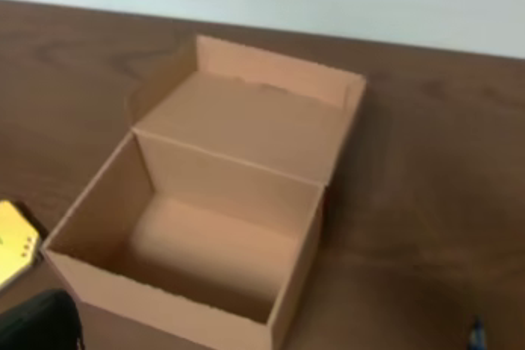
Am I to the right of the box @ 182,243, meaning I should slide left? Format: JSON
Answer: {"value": true}
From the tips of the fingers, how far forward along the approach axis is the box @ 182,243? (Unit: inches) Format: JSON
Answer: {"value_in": 13}
